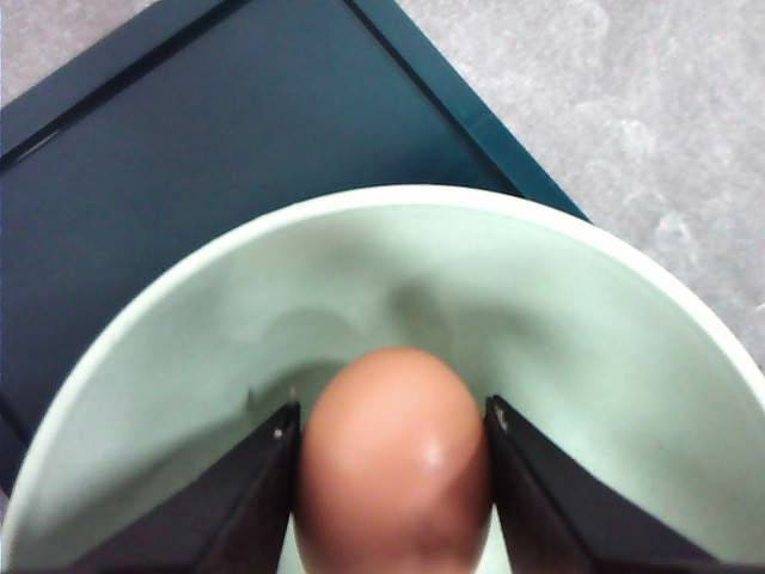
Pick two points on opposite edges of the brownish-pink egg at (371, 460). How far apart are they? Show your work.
True span ≈ 3.7 cm
Opposite edges: (299, 460), (489, 460)
Span in pixels = 489 - 299 = 190 px
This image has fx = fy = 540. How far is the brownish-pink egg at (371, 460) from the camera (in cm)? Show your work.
Distance = focal length · true span / span in pixels = 540 · 3.7 / 190 = 10.5 cm
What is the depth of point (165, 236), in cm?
15.1
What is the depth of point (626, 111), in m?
0.165
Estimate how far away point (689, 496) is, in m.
0.108
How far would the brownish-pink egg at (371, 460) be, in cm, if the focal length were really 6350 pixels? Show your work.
Distance = focal length · true span / span in pixels = 6350 · 3.7 / 190 = 123.7 cm
